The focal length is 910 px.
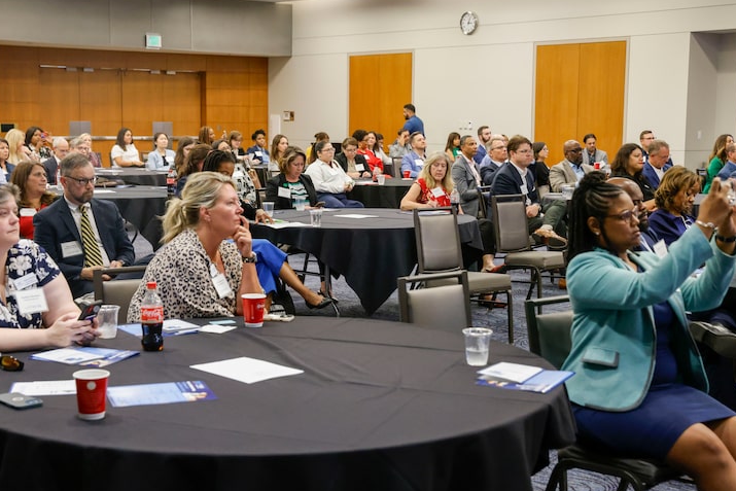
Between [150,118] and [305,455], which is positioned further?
[150,118]

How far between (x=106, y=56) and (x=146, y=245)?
865 centimetres

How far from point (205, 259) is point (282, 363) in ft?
3.17

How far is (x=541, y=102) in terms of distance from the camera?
16.1 m

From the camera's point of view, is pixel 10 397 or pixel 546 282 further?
pixel 546 282

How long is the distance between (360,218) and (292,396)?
489cm

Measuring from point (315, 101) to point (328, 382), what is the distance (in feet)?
57.6

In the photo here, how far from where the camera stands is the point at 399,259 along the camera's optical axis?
21.9 ft

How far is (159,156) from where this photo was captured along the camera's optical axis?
1356 cm

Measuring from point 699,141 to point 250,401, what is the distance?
13.5 m

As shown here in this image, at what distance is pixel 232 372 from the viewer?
2759mm

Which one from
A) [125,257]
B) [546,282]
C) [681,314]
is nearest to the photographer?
[681,314]

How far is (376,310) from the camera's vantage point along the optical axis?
7.08 metres

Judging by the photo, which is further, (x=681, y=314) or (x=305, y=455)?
(x=681, y=314)

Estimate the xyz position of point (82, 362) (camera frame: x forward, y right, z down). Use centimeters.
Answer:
(283, -89, 37)

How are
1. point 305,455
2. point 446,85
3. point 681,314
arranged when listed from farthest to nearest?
point 446,85, point 681,314, point 305,455

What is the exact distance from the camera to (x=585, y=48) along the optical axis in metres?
15.5

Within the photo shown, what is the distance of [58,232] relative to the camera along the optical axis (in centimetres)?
516

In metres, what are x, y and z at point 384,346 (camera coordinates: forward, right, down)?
(3.12, 0.06, 0.34)

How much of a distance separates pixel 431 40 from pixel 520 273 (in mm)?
9045

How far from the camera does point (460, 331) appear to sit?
12.6 ft

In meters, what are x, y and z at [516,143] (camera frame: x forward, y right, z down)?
(8.45, 1.37, -0.94)

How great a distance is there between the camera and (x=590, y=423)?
2909 mm
